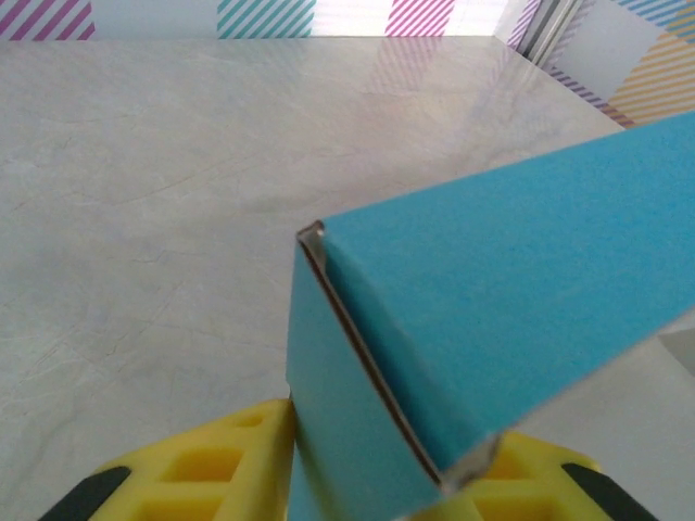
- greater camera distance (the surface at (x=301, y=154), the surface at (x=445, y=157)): The surface at (x=445, y=157)
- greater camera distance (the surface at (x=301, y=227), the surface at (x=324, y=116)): The surface at (x=324, y=116)
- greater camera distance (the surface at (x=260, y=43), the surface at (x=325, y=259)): The surface at (x=260, y=43)
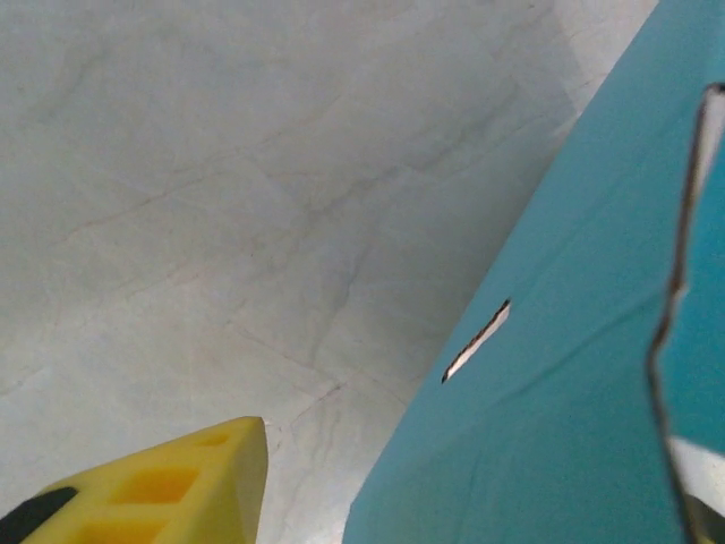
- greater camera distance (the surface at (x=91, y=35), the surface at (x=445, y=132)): The surface at (x=445, y=132)
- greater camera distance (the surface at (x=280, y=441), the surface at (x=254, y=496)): The surface at (x=280, y=441)
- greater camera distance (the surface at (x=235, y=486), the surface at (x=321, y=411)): The surface at (x=321, y=411)
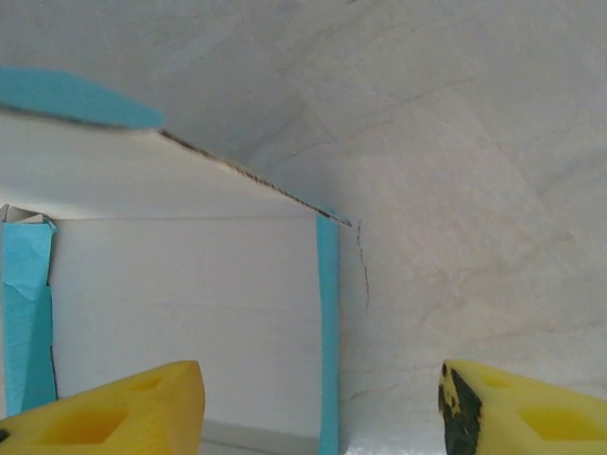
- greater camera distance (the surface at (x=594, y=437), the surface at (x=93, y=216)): The surface at (x=93, y=216)
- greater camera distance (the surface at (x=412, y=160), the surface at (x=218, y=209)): The surface at (x=218, y=209)
